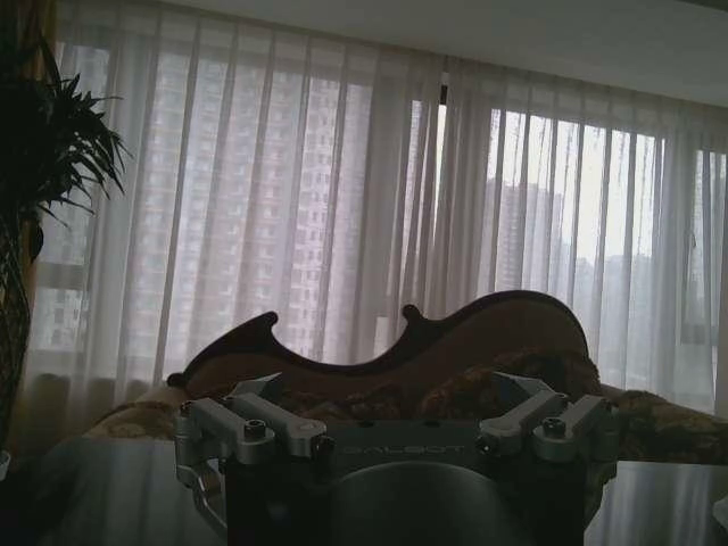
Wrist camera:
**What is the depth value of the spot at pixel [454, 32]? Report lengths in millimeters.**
2019 millimeters

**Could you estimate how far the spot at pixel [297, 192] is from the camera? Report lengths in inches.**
89.1 inches

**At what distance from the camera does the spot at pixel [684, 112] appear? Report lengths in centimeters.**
267.1 centimeters

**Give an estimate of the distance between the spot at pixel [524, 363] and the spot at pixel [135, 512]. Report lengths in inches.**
55.8 inches

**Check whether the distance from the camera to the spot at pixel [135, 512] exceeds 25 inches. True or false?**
False

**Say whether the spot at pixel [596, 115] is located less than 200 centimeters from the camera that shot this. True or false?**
False

